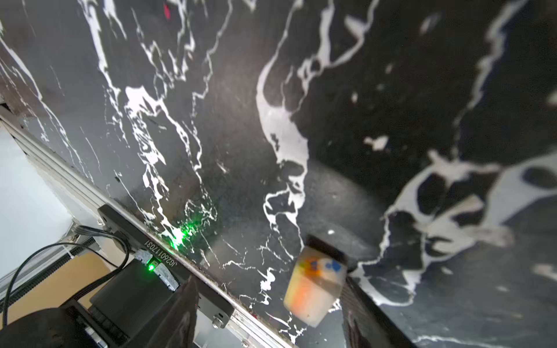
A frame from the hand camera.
Prompt: To get my fingers lined up with the eraser seen at (315, 286), which way and how far do I move sideways, in cm?
Response: Approximately 1.9 cm right.

Prompt: Report the eraser seen at (315, 286)'s offset above or below the gripper's aim line in the gripper's own frame. Measure in cm.
Response: 0.8 cm up.

